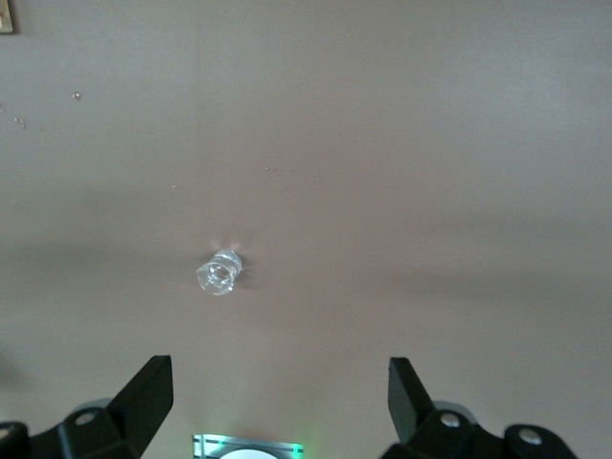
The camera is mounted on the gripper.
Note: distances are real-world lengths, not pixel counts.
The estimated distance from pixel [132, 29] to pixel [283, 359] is 52.0 centimeters.
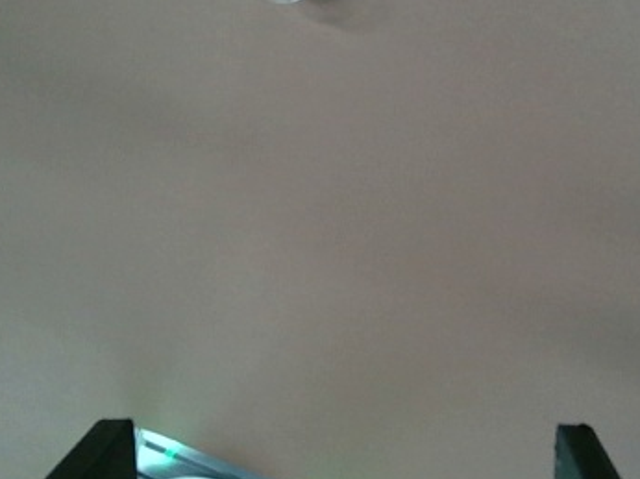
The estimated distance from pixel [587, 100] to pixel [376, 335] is 24.7 centimeters.
